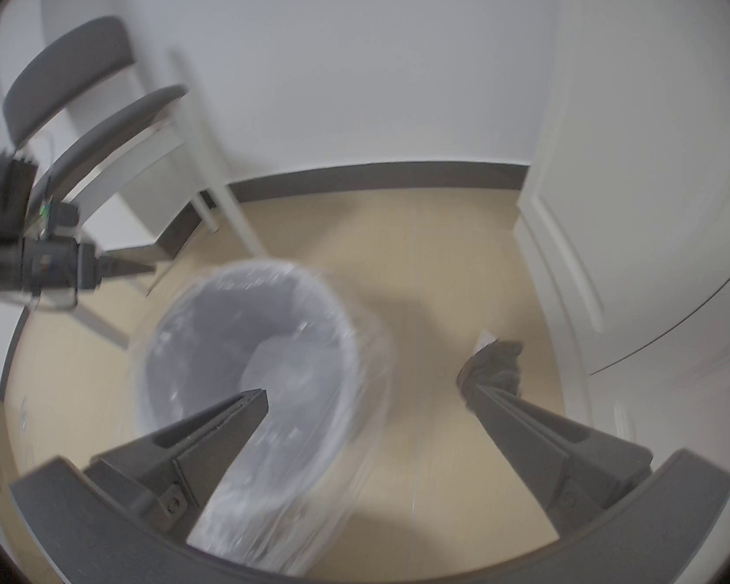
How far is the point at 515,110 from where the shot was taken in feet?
1.36

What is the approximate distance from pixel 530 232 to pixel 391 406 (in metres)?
0.46

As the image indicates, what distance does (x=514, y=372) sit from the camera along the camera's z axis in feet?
0.67

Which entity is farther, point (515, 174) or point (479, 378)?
point (515, 174)

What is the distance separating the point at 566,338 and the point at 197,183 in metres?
1.17

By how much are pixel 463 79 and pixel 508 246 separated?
0.43m

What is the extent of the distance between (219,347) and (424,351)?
32.3 cm

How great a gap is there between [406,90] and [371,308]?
0.54m

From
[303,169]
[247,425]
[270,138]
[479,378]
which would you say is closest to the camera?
[247,425]

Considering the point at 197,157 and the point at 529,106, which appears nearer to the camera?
the point at 197,157

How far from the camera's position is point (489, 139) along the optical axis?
501 millimetres

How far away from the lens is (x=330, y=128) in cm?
53.6

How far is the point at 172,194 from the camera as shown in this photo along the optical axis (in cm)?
60.8

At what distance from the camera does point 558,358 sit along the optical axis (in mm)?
324

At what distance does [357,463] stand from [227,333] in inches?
10.69

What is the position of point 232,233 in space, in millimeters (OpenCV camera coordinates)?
(-442, -190, 671)

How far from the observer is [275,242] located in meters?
0.61

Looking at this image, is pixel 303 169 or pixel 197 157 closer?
pixel 197 157

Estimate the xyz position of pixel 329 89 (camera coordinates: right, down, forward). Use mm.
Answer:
(-92, -510, 444)

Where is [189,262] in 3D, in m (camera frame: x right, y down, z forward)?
(-0.581, -0.091, 0.628)

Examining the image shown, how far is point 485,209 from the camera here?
22.72 inches

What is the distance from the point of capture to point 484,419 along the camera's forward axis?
8.5 cm

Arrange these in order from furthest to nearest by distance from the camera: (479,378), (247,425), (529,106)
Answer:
(529,106) > (479,378) > (247,425)
